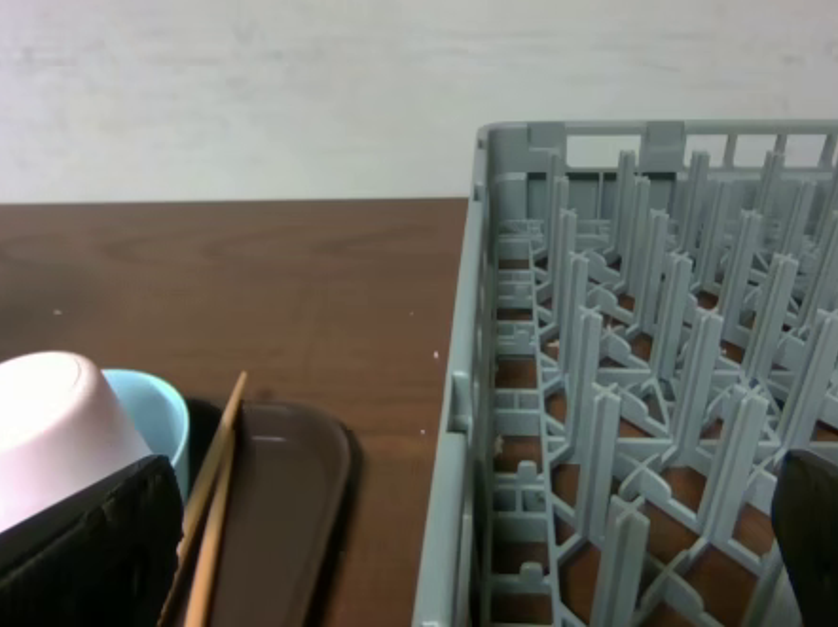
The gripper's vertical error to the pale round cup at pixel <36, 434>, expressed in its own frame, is 7cm down.
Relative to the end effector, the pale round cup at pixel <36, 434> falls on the left.
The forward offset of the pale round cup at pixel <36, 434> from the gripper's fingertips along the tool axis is 11cm.
